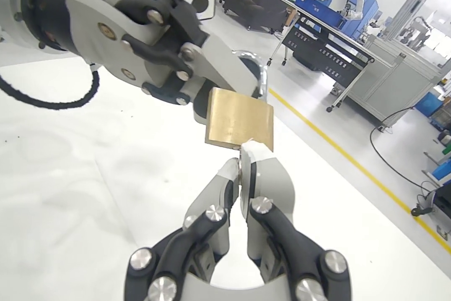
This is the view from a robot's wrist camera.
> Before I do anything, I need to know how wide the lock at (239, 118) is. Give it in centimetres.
Roughly 4.5 cm
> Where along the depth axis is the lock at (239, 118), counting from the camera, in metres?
Roughly 0.128 m
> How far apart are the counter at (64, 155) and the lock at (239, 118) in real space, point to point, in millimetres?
Roughly 302 mm
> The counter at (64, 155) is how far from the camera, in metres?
Roughly 0.285 m
